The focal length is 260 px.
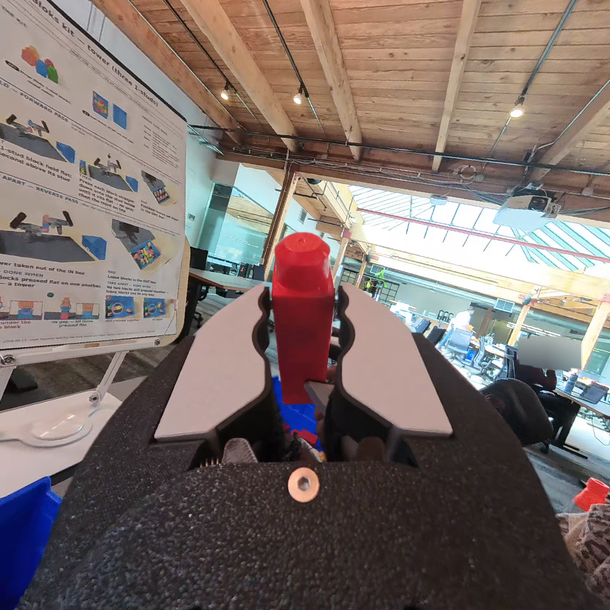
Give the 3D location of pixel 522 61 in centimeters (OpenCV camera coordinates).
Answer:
(191.7, -215.8, 229.2)

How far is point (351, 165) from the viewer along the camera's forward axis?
4.378m

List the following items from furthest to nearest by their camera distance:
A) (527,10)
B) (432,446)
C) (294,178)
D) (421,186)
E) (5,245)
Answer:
(294,178) → (421,186) → (527,10) → (5,245) → (432,446)

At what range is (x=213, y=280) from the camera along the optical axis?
2514mm

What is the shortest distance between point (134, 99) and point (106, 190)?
176 mm

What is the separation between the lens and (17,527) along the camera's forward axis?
22.5cm

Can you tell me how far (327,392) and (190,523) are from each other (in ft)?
0.442

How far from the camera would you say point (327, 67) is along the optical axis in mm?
2684

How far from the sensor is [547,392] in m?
3.030

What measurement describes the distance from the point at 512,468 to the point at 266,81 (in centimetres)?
476.1

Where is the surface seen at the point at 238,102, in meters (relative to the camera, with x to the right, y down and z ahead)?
(-1.111, -3.354, 4.280)

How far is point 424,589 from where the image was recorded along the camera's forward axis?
3.8 cm

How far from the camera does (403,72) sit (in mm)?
2765

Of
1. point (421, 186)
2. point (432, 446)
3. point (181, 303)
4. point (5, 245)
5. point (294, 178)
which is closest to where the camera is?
point (432, 446)

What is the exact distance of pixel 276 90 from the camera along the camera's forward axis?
146.13 inches

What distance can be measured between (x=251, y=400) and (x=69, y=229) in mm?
429

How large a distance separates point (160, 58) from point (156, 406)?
5159 millimetres

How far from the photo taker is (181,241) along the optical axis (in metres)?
0.518

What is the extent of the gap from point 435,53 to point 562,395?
12.265 feet

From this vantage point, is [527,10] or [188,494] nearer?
[188,494]

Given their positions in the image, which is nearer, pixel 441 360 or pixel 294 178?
pixel 441 360

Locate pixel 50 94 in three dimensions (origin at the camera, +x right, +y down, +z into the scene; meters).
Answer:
(-0.322, -0.266, 0.326)

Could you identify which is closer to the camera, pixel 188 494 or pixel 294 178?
pixel 188 494
